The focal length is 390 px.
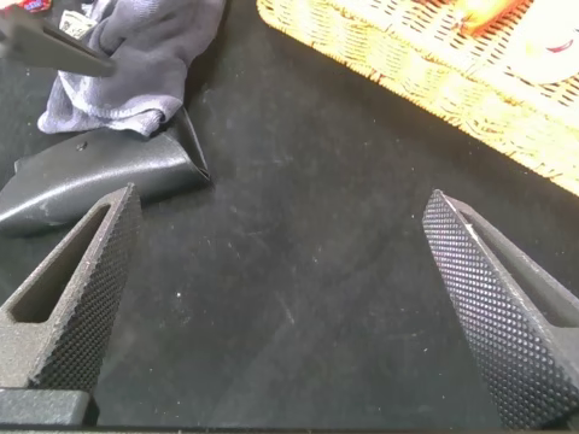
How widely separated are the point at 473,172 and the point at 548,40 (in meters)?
0.090

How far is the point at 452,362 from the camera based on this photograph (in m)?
0.267

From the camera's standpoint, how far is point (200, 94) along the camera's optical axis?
0.330m

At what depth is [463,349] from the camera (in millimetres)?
268

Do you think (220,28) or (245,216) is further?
(220,28)

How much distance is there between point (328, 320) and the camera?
0.917 ft

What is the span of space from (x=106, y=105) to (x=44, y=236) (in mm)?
127

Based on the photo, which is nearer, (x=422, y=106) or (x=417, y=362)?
(x=417, y=362)

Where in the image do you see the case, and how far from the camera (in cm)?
(87,181), 28.3 cm

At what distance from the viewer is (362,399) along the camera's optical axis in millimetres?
266

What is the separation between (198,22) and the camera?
317 millimetres

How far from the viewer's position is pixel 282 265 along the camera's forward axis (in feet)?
0.955

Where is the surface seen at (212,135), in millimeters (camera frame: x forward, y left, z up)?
(320, 64, 67)

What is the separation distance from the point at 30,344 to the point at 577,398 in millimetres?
95

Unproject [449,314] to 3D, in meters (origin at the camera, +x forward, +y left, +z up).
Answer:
(0.274, -0.107, -0.066)

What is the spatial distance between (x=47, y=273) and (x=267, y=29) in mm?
308

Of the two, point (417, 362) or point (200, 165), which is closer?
point (417, 362)

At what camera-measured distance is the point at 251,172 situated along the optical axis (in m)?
0.310
